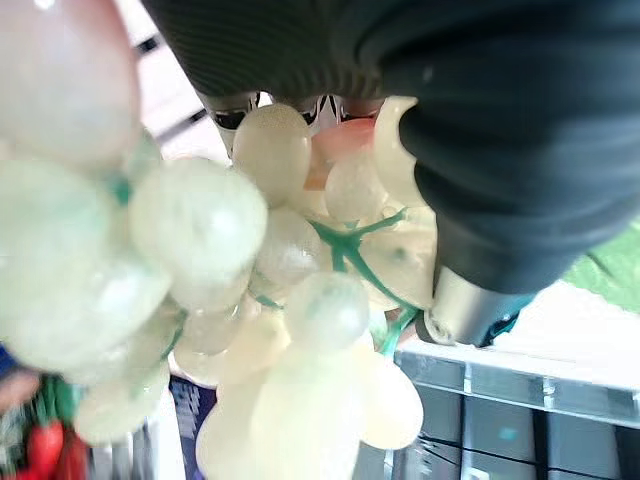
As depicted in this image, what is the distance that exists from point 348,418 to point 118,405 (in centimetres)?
7.0

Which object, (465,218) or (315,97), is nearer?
(465,218)

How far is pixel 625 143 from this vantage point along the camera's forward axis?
44 mm

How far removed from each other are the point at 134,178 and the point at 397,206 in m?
0.067

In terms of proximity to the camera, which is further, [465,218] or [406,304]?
[406,304]

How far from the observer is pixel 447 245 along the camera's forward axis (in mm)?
74

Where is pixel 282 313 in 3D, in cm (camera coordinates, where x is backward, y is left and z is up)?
(-10.0, 1.4, -1.7)

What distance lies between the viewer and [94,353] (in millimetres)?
68

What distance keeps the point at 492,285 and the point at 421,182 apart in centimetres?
2.8

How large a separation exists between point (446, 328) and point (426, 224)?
0.099 feet

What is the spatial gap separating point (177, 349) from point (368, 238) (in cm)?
6.9

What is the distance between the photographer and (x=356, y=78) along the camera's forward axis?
0.237 feet

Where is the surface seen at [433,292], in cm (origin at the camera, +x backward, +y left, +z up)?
(-8.7, -2.9, -0.9)

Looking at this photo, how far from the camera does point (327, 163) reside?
0.318 feet

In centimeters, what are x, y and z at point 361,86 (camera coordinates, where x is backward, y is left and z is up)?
(-7.5, -0.8, 4.1)

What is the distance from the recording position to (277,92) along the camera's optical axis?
0.080 meters

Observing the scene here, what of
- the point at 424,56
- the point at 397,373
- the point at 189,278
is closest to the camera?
the point at 424,56

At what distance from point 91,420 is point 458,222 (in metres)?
0.118

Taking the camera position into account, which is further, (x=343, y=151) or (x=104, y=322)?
(x=343, y=151)

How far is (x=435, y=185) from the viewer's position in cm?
6.5

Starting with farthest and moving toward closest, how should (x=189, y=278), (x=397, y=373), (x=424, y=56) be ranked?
(x=397, y=373)
(x=189, y=278)
(x=424, y=56)

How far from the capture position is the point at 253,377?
95mm

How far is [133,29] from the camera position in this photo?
10.27 inches
